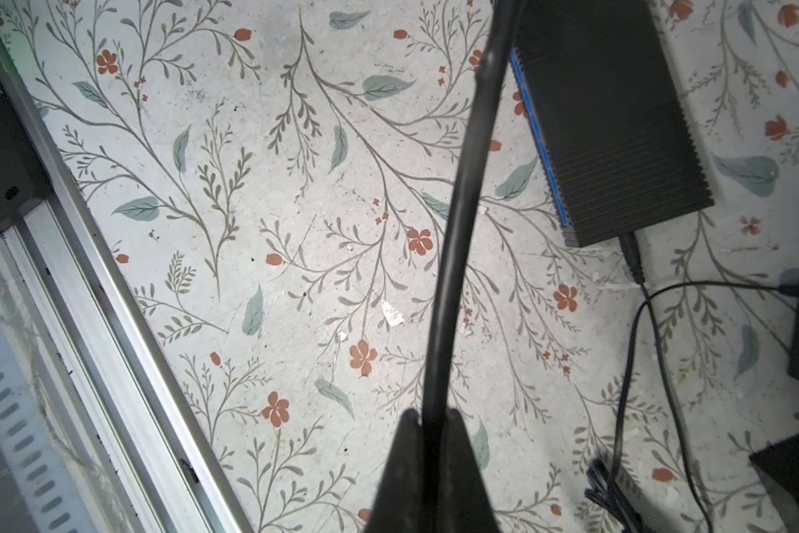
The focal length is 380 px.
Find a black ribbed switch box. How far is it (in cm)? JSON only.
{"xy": [621, 163], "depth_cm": 18.2}
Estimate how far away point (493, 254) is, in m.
0.216
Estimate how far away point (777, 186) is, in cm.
19.8
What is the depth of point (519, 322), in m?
0.214
